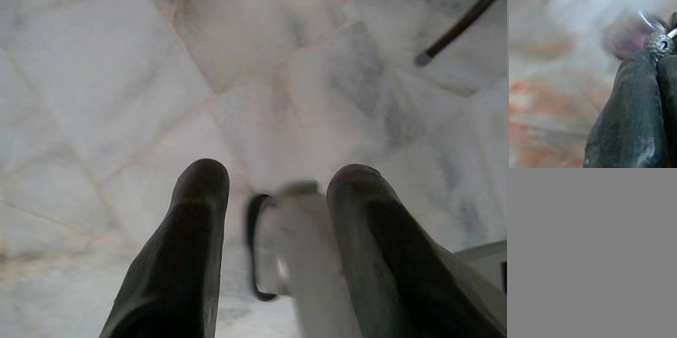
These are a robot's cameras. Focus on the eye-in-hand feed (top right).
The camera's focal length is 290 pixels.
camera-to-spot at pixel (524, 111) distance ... 27 cm.
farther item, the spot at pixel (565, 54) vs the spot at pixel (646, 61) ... The spot at pixel (565, 54).
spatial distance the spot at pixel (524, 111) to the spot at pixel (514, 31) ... 8 cm.
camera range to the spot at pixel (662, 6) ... 23 cm.
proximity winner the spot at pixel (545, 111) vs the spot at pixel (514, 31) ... The spot at pixel (514, 31).
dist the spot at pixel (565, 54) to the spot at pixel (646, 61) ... 17 cm.
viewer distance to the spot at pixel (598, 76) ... 25 cm.
